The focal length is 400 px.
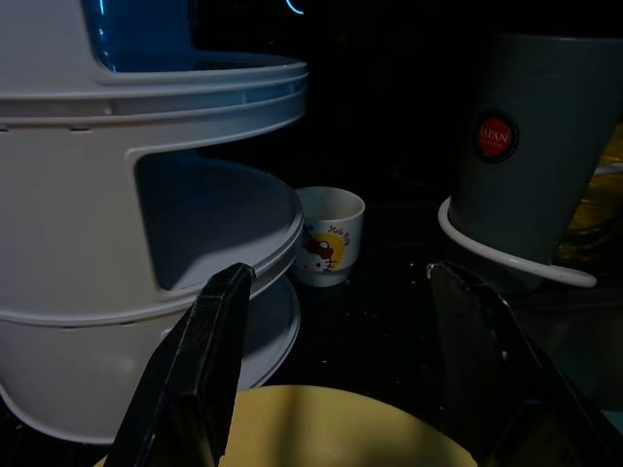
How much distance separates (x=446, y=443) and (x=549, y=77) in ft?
0.923

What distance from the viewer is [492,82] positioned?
13.39 inches

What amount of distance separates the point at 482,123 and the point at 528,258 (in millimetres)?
141

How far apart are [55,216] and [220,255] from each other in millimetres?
92

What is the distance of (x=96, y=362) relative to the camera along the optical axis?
215 millimetres

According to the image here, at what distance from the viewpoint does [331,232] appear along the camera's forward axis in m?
0.374

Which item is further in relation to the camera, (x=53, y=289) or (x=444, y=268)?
(x=53, y=289)

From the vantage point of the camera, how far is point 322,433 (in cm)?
19.5

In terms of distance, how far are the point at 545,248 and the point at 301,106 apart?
290 millimetres

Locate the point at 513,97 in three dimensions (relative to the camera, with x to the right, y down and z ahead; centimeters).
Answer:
(16.6, -11.1, 32.8)

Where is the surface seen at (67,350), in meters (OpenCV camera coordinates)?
(-0.134, 0.065, 0.211)

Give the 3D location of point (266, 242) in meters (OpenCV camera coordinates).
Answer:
(-0.032, 0.008, 0.261)

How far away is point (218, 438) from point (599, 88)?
14.42 inches

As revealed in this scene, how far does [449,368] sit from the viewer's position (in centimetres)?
9.8

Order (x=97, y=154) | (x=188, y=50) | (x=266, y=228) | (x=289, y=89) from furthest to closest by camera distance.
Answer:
(x=188, y=50), (x=266, y=228), (x=289, y=89), (x=97, y=154)

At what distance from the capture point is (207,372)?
6.9cm

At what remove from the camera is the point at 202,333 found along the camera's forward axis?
7.6cm

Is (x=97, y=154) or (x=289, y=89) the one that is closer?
(x=97, y=154)

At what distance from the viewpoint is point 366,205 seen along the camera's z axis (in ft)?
1.533

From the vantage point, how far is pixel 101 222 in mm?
180

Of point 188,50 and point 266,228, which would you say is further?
point 188,50

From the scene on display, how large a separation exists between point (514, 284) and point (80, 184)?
1.276ft

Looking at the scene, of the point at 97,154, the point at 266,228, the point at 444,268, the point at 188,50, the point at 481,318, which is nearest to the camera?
the point at 481,318
